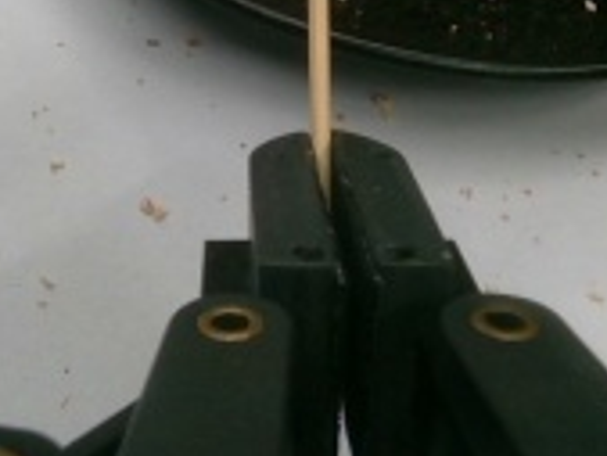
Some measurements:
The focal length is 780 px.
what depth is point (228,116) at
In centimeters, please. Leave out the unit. 16.7
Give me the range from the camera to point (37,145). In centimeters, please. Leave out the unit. 15.6
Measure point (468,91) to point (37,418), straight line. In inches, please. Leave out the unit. 4.6
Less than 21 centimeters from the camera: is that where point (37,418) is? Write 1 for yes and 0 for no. 1
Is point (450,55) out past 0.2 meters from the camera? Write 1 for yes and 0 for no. 0
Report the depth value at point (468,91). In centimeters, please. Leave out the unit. 18.1
